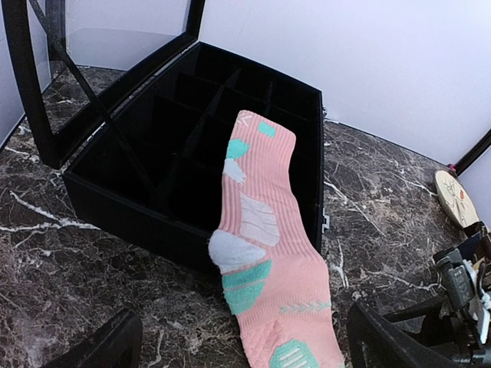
the box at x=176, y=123 above/below tool axis (wrist cam) (centimetres; count down as positive) ... -2.3
the sock at x=275, y=279 offset left or right of the jaws (centimetres; positive means left) ... -2.6
jaw tips to the sock at x=275, y=279 forward along the tool axis (centimetres) ... 8.9
the box distance to camera (centimetres) ... 33.5
